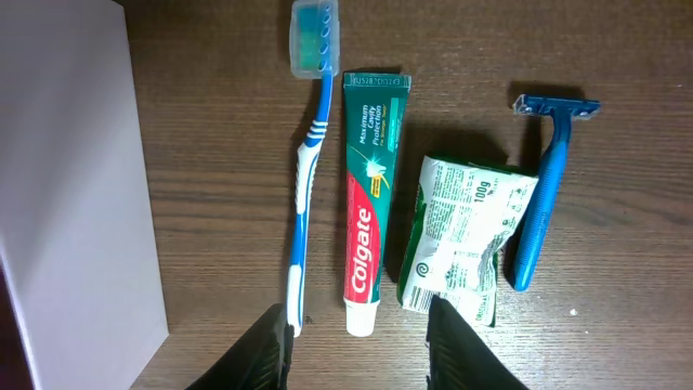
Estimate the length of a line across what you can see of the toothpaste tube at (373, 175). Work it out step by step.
True size: about 14.6 cm
Edges: (368, 335), (377, 73)
Size in the image = sqrt((377 - 368)^2 + (335 - 73)^2) = 262 px
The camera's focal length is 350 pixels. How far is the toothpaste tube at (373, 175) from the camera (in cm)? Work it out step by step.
Depth = focal length * true size / size in the image = 350 * 14.6 / 262 = 19.5 cm
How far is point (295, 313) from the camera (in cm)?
20.8
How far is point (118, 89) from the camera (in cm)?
17.2
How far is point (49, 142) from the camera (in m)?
0.129
